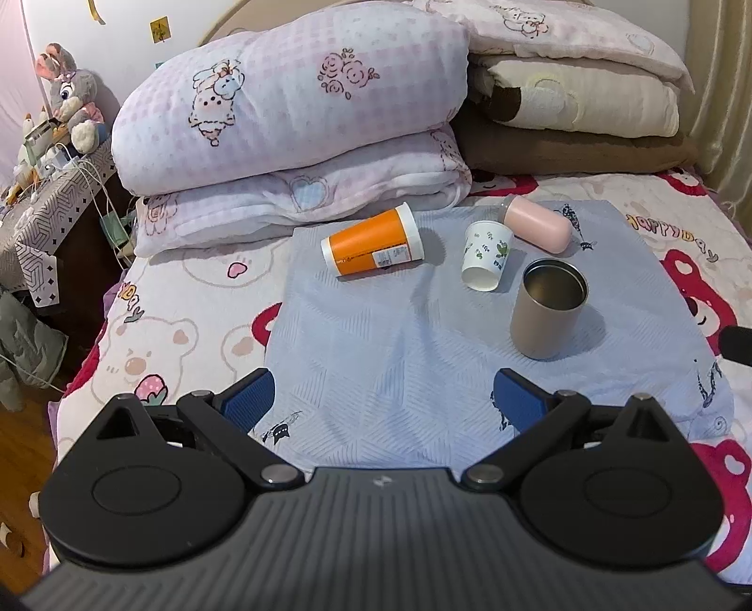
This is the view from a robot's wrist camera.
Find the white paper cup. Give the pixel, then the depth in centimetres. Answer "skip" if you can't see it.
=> (486, 256), 43.9 cm
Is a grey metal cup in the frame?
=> Yes
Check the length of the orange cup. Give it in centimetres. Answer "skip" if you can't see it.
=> 13.3 cm
